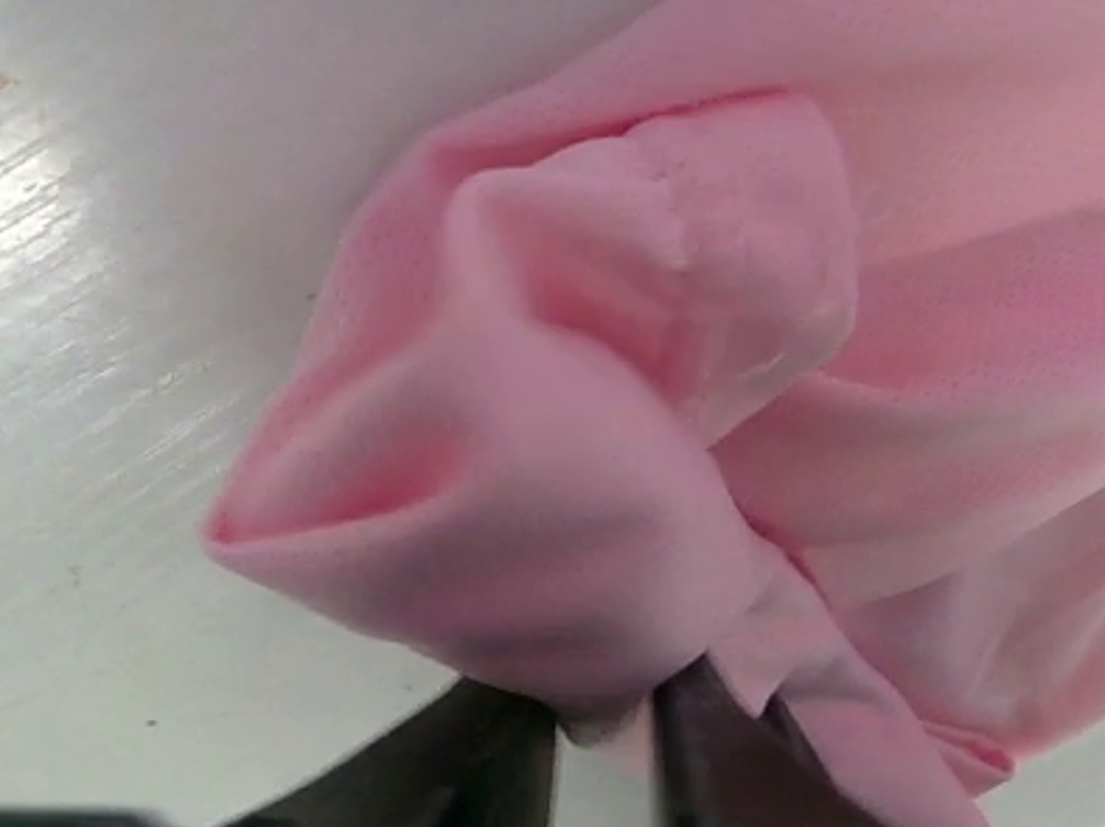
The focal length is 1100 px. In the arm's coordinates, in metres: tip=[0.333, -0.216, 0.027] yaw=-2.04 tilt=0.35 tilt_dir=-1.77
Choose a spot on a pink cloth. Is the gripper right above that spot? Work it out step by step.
Pink cloth: at (1025, 284)
Going straight down, the gripper lands at: (570, 543)
Error right in the picture: about 0.062 m
Error up in the picture: about 0.037 m
Picture right, in the arm's axes = (cos(yaw), sin(yaw)) = (cos(-2.04), sin(-2.04)) = (-0.452, -0.892)
Picture up, in the arm's axes = (-sin(yaw), cos(yaw)) = (0.892, -0.452)
Move = error right * picture right + error up * picture up = 0.062 * (-0.452, -0.892) + 0.037 * (0.892, -0.452) = (0.005, -0.072) m
Goal = tip + move = (0.333, -0.216) + (0.005, -0.072) = (0.338, -0.288) m
Length of the move = sqrt(0.005^2 + (-0.072)^2) = 0.072 m
Lined up (within 0.02 m)? 0.072 >= 0.02, so no
